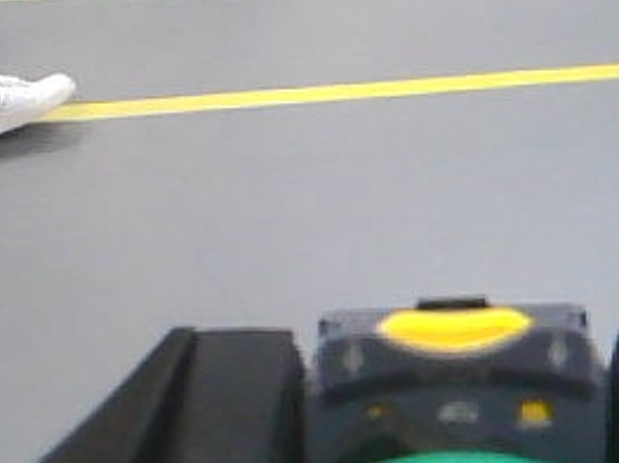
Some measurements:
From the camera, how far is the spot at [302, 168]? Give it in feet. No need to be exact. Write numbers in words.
Seven feet
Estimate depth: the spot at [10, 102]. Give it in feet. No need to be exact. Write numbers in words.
Seven feet
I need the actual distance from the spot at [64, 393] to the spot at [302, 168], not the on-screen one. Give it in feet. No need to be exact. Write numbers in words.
Two feet
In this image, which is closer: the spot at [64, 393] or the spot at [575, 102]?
The spot at [64, 393]
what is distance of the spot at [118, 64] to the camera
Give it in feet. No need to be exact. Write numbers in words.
Eight feet
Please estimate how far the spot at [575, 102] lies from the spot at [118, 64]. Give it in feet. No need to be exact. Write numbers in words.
Three feet
